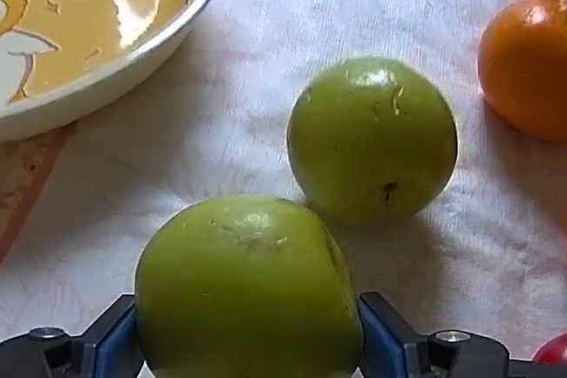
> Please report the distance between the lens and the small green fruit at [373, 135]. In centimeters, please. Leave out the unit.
18.8
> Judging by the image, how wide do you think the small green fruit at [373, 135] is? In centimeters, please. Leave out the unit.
5.2
